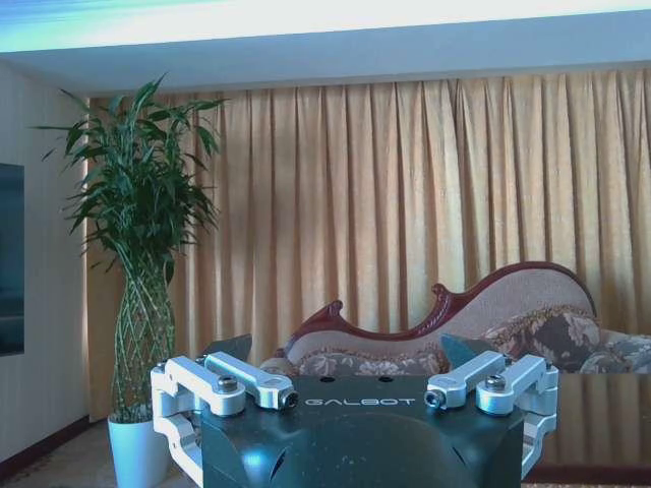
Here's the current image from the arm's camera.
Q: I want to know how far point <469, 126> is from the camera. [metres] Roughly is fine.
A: 2.73m
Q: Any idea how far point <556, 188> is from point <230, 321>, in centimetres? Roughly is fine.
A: 241cm
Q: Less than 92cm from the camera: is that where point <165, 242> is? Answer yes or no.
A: no
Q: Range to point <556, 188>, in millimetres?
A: 2686mm
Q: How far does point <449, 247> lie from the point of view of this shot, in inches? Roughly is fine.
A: 104in
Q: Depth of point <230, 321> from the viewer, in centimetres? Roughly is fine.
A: 278cm
